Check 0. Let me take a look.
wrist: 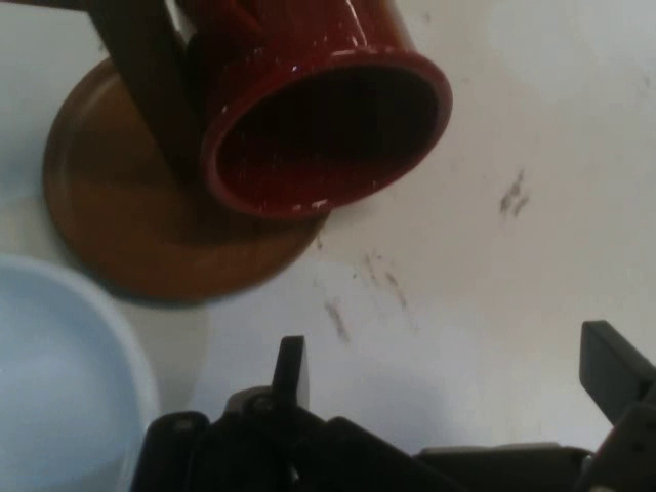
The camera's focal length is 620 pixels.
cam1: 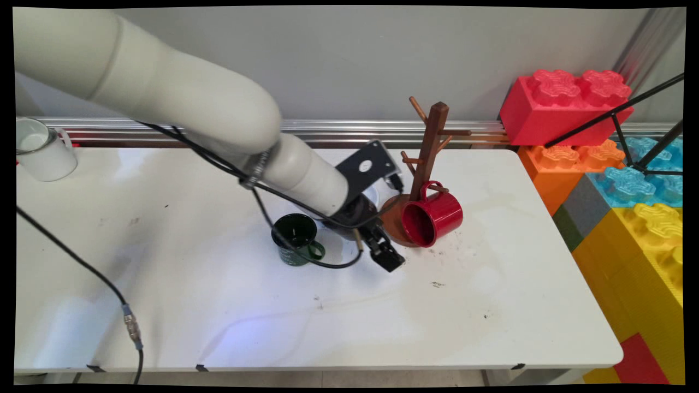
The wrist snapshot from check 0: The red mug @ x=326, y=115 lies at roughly 29 cm from the camera.
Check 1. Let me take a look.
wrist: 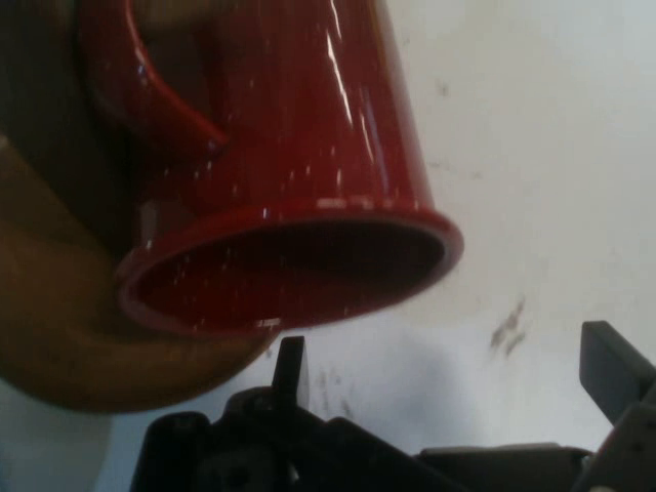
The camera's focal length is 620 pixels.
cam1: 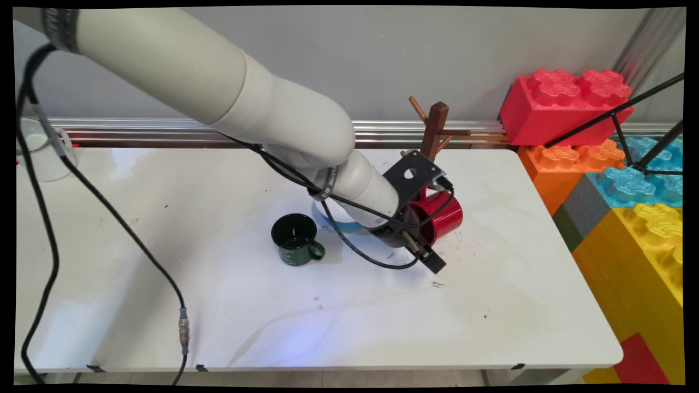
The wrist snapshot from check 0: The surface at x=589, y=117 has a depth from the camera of 33 cm.
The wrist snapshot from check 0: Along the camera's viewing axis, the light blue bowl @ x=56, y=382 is 28 cm out.
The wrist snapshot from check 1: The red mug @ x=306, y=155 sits 14 cm from the camera.
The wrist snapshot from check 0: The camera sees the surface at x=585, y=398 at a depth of 29 cm.
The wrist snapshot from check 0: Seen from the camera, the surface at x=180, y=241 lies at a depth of 31 cm.
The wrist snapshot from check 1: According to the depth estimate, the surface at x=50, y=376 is 24 cm from the camera.
